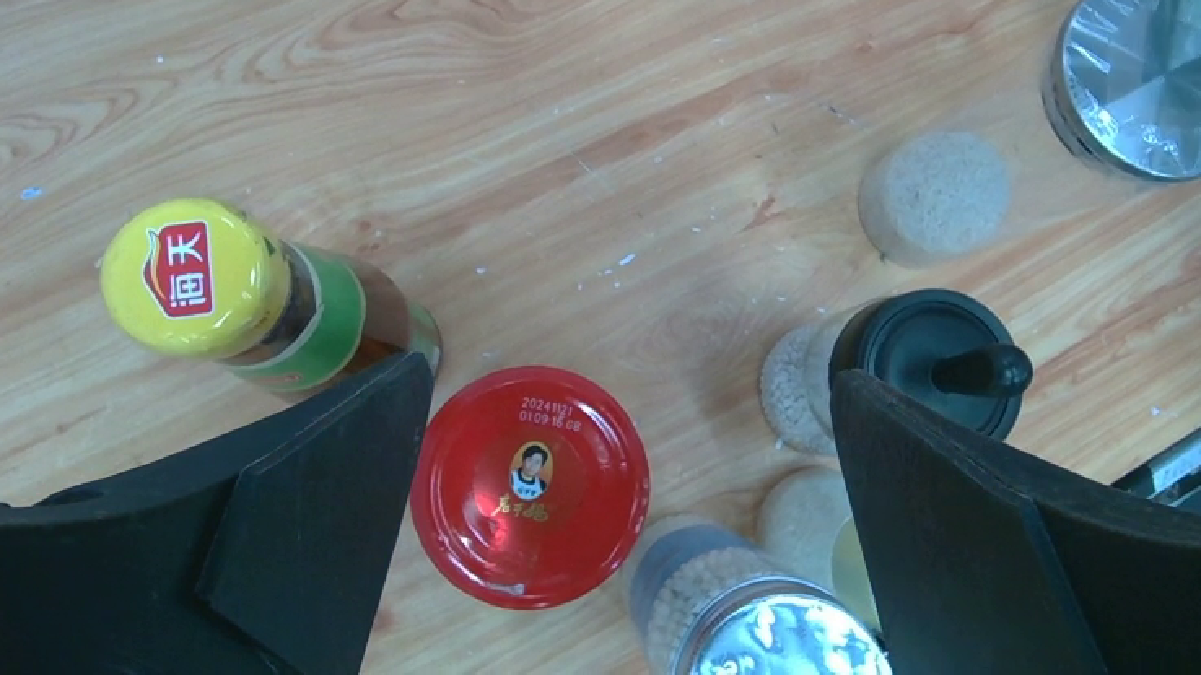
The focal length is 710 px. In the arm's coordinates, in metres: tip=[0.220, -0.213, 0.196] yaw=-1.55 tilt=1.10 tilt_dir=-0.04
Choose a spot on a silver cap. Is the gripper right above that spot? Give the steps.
Silver cap: at (1152, 88)
Going straight down, the gripper lands at: (607, 396)
Offset right in the image ≈ 0.164 m
Offset up in the image ≈ 0.097 m
Image right, in the arm's axes = (cos(yaw), sin(yaw)) = (cos(-1.55), sin(-1.55)) = (0.021, -1.000)
Image up, in the arm's axes = (-sin(yaw), cos(yaw)) = (1.000, 0.021)
Move = offset right × image right + offset up × image up = 0.164 × (0.021, -1.000) + 0.097 × (1.000, 0.021) = (0.100, -0.162) m
Target = tip + move = (0.220, -0.213) + (0.100, -0.162) = (0.320, -0.375) m
Length of the move = √(0.100² + (-0.162)²) = 0.190 m
Lined up (within 0.02 m)? 0.190 ≥ 0.02, so no
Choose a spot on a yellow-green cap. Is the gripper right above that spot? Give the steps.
Yellow-green cap: at (194, 264)
Going straight down, the gripper lands at: (607, 396)
Offset right in the image ≈ -0.088 m
Offset up in the image ≈ 0.020 m
Image right, in the arm's axes = (cos(yaw), sin(yaw)) = (cos(-1.55), sin(-1.55)) = (0.021, -1.000)
Image up, in the arm's axes = (-sin(yaw), cos(yaw)) = (1.000, 0.021)
Move = offset right × image right + offset up × image up = -0.088 × (0.021, -1.000) + 0.020 × (1.000, 0.021) = (0.018, 0.088) m
Target = tip + move = (0.220, -0.213) + (0.018, 0.088) = (0.238, -0.125) m
Length of the move = √(0.018² + 0.088²) = 0.090 m
Lined up (within 0.02 m)? 0.090 ≥ 0.02, so no
